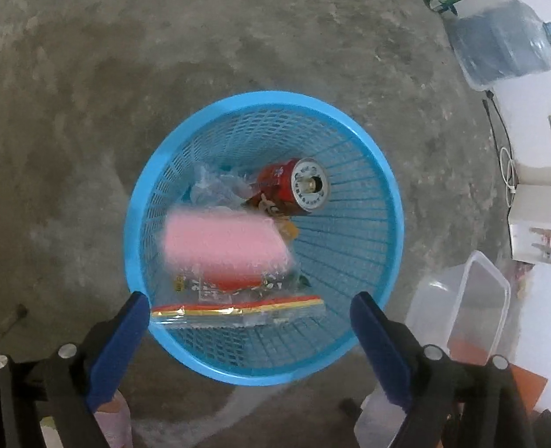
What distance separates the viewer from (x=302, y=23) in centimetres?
40.0

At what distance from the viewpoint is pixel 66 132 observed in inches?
10.93

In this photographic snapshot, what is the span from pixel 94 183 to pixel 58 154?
0.245 ft

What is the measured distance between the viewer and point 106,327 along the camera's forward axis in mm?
75

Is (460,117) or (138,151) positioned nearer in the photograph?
(138,151)

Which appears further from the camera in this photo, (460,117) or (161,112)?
(460,117)

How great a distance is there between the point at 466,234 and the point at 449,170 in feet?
0.735

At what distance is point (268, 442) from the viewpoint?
0.475m

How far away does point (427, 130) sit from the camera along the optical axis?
0.567m

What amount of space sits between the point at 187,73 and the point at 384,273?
366 mm

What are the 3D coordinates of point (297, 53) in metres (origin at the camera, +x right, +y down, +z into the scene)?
(0.046, -0.293, 0.400)

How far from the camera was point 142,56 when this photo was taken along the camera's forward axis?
1.005 feet

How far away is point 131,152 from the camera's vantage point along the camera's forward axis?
322mm

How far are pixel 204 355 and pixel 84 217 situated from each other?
0.845 ft

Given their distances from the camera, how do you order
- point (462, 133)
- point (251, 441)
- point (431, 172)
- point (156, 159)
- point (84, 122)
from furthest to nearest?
point (462, 133), point (431, 172), point (251, 441), point (84, 122), point (156, 159)

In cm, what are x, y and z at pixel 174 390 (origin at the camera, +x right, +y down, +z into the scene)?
(-16.9, 29.3, 38.3)

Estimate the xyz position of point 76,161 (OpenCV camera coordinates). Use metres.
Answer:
(-0.272, -0.088, 0.290)

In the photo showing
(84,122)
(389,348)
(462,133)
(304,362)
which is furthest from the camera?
(462,133)

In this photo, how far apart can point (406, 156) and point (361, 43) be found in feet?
0.865

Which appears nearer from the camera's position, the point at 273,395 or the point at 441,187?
the point at 273,395

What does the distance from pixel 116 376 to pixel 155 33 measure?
1.438 ft

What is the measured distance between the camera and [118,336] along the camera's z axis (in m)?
0.076

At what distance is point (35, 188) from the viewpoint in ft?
0.874
